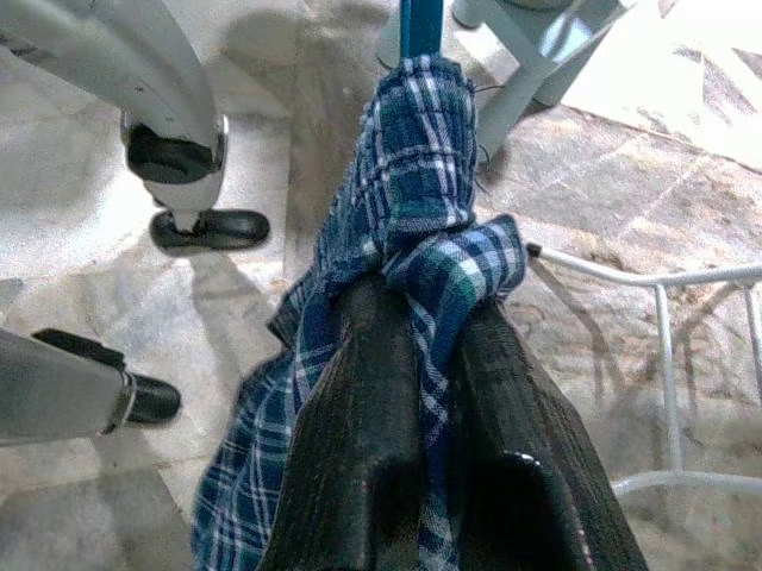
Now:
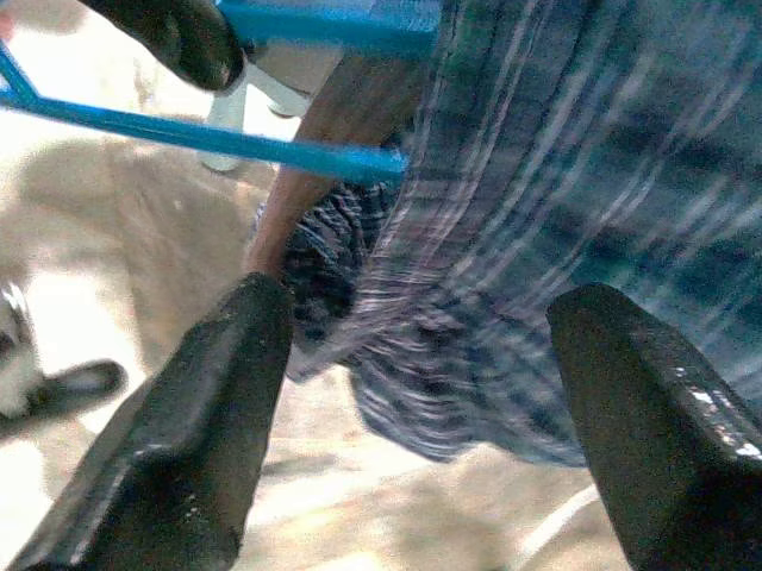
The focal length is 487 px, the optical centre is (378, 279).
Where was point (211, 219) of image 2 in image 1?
hidden
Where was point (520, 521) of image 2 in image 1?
hidden
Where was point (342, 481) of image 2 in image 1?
hidden
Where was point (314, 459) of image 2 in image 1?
hidden
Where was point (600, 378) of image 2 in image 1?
on the gripper
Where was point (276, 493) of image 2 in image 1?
hidden
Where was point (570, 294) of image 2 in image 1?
on the gripper
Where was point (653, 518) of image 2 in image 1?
on the gripper
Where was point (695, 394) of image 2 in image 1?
on the gripper
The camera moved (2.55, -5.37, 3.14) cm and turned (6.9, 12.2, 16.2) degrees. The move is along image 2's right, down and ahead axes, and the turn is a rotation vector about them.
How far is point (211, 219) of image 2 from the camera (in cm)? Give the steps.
Match in image 1: hidden, so can't triangulate
Depth: about 87.0 cm
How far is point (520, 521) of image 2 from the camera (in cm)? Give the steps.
Match in image 1: hidden, so can't triangulate
Depth: about 85.9 cm
